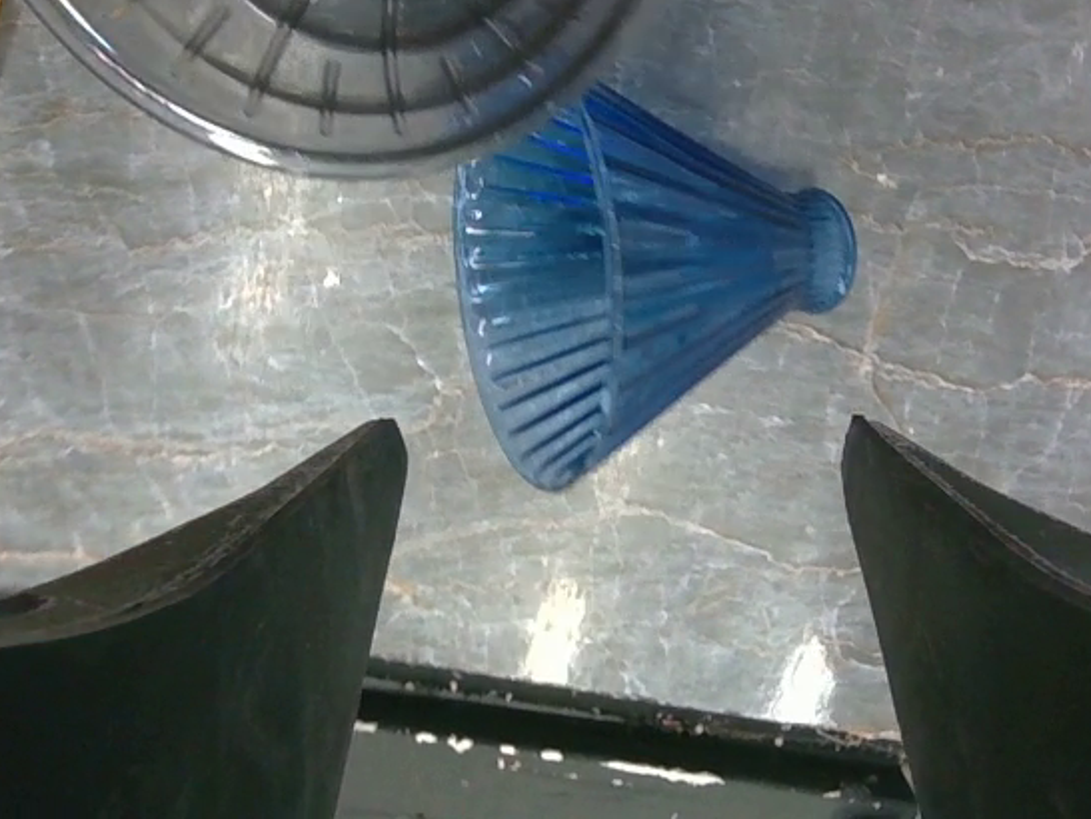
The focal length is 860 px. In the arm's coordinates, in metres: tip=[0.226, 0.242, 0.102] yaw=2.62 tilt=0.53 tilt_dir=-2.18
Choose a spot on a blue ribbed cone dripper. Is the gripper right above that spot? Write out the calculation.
Blue ribbed cone dripper: at (640, 254)
Going straight down, the gripper lands at: (608, 305)
Error right in the picture ≈ 0.005 m
Error up in the picture ≈ 0.025 m
Picture right, in the arm's axes = (cos(yaw), sin(yaw)) = (cos(2.62), sin(2.62)) = (-0.867, 0.498)
Picture up, in the arm's axes = (-sin(yaw), cos(yaw)) = (-0.498, -0.867)
Move = error right × picture right + error up × picture up = 0.005 × (-0.867, 0.498) + 0.025 × (-0.498, -0.867) = (-0.017, -0.019) m
Target = tip + move = (0.226, 0.242) + (-0.017, -0.019) = (0.209, 0.223) m
Length of the move = √((-0.017)² + (-0.019)²) = 0.025 m
Lined up (within 0.02 m)? 0.025 ≥ 0.02, so no
